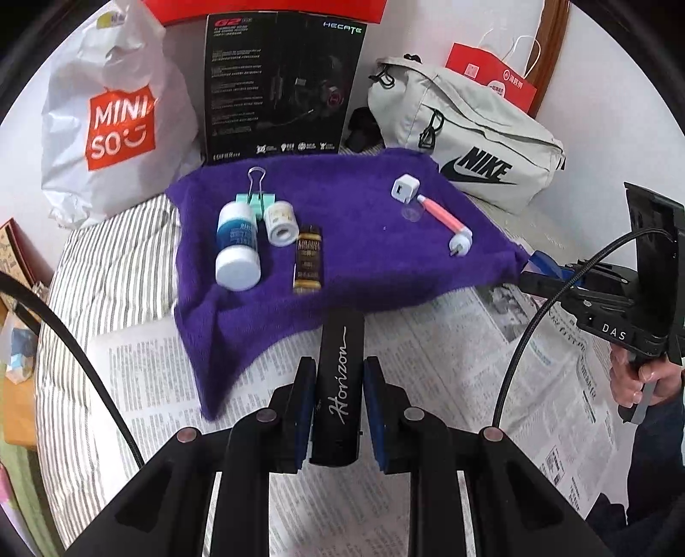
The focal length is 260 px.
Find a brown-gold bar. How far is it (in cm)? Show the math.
Location: (308, 259)
Edge pixels: (295, 258), (322, 261)
Size in pixels = √((322 - 295)² + (261 - 258)²) = 27 px
Physical size ≈ 2.3 cm
Depth = focal length × physical size / size in pixels = 260 × 2.3 / 27 = 22.1 cm
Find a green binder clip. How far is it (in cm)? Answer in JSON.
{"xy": [256, 195], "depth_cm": 24.7}
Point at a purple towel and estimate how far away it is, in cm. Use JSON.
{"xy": [355, 240], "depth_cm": 25.9}
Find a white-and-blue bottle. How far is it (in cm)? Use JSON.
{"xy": [238, 249], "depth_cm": 18.3}
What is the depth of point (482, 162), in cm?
32.8
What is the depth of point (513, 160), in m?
0.317
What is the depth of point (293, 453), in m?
0.066
